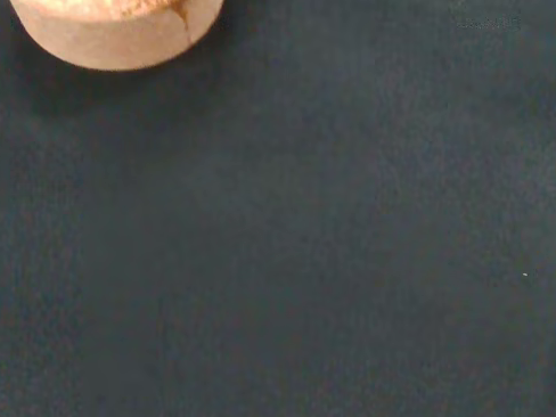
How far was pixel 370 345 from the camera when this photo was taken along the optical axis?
0.721 feet

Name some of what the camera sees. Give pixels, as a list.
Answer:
- ring [109, 2]

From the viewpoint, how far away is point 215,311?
22.3cm

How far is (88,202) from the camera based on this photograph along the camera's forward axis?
0.24 metres

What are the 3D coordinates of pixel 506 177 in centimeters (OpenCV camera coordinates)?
(8.1, -1.1, 24.4)

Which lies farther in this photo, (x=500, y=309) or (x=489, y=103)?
(x=489, y=103)

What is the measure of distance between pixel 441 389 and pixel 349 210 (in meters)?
0.07

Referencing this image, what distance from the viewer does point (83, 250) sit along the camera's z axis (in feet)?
0.75

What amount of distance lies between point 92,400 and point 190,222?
0.06m

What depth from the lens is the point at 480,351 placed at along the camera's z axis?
0.722ft

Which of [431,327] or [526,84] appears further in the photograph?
[526,84]

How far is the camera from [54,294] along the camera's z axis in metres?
0.22

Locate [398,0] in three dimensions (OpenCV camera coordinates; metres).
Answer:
(0.047, -0.082, 0.272)

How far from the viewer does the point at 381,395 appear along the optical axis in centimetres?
21.4

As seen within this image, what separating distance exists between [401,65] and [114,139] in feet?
0.36

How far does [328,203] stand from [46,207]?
94 mm

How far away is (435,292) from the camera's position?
22.7 cm
